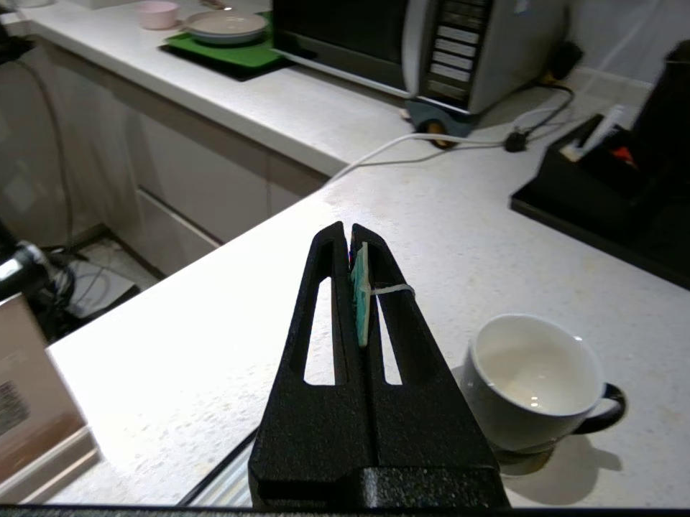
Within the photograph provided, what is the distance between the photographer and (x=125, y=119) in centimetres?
120.5

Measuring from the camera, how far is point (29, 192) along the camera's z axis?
1.478 meters

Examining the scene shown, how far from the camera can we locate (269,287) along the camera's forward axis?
1.687ft

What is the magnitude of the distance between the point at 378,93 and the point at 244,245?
20.85 inches

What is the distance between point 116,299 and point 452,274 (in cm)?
105.1

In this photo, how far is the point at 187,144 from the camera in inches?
41.69

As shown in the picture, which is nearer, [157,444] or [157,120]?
[157,444]

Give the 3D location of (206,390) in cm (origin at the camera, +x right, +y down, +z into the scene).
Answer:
(-12.5, 11.9, 41.0)

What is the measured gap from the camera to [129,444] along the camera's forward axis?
365 millimetres

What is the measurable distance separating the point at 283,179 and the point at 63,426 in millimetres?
626

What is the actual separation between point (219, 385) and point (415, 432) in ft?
1.219

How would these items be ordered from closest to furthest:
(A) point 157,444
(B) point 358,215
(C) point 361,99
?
(A) point 157,444 < (B) point 358,215 < (C) point 361,99

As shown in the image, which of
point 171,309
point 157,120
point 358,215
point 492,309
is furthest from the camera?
point 157,120

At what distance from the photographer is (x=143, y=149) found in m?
1.221

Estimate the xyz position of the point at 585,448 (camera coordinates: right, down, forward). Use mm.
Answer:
(202, 161, 408)

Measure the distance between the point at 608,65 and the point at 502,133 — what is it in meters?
0.328

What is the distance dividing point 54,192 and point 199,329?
142.8 cm

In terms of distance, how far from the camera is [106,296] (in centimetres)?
128.2

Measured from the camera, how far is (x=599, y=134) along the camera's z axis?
69.2cm

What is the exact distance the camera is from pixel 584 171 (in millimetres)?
602

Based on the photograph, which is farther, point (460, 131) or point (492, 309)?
point (460, 131)

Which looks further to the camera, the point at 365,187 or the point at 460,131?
the point at 460,131

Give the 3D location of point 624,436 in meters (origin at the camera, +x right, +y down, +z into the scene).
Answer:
(0.240, 0.154, 0.420)
